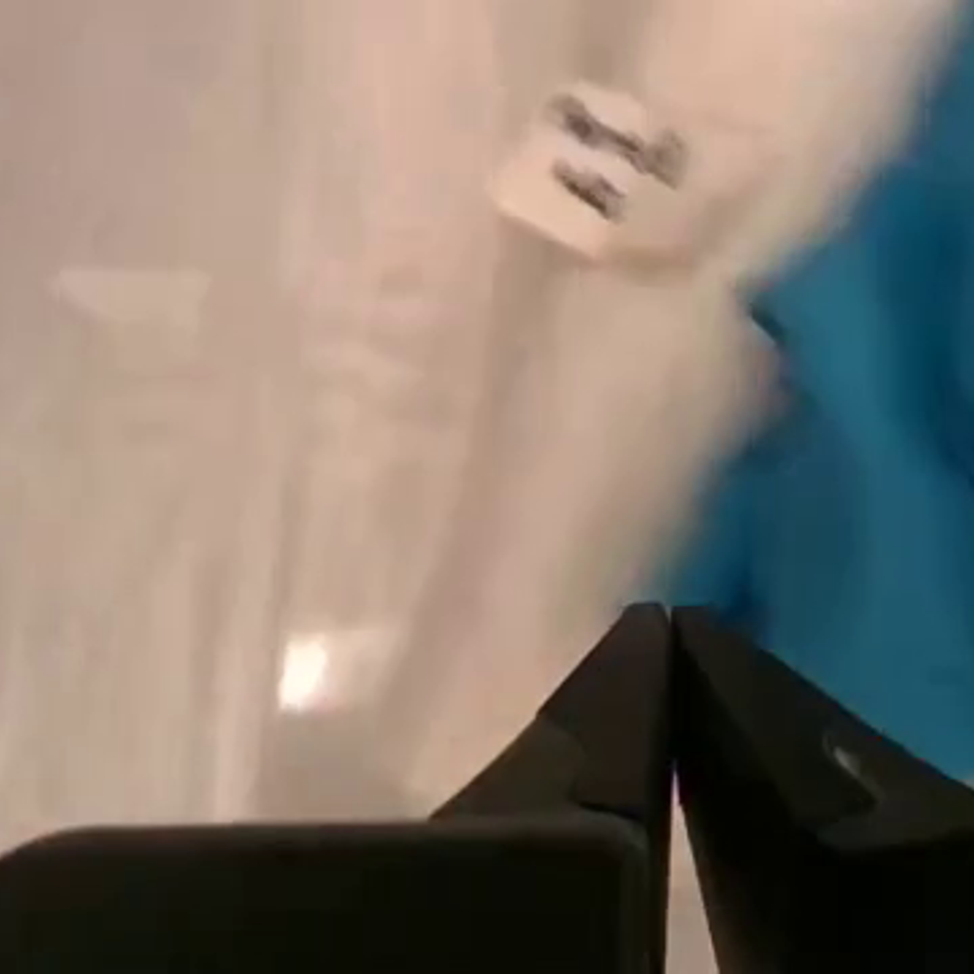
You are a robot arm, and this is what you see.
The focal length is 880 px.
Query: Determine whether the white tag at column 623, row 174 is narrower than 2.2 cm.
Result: no
